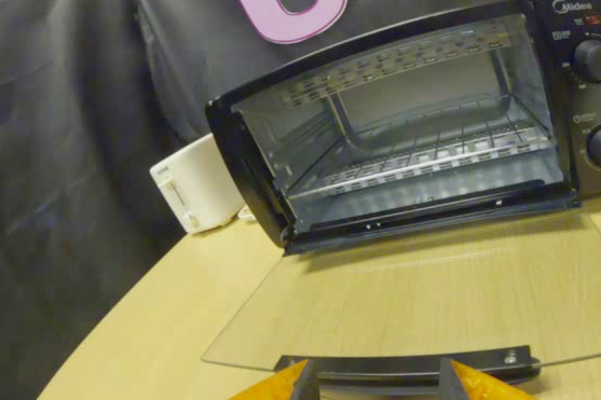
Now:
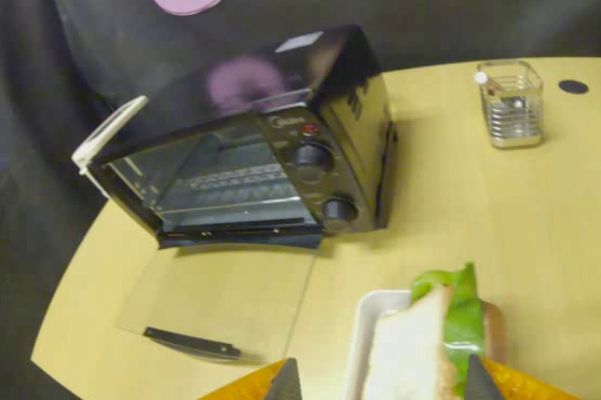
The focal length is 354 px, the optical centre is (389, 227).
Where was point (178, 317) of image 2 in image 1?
[327, 344]
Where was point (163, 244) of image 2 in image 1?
[291, 250]
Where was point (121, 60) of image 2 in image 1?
[208, 92]
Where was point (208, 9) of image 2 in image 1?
[316, 36]
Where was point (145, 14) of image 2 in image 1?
[242, 41]
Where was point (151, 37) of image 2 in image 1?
[247, 65]
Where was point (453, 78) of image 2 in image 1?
hidden
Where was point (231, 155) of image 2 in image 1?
[382, 153]
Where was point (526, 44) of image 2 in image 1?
out of view
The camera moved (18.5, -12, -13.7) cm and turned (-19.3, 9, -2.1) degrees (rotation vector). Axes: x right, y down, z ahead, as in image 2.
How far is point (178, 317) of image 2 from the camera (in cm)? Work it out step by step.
Same point in image 1: (327, 344)
Lens distortion: too large to triangulate
Depth by eye ~ 38.6 cm
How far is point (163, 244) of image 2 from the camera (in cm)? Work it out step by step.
Same point in image 1: (291, 250)
Lens distortion: too large to triangulate
Depth by eye ~ 44.6 cm
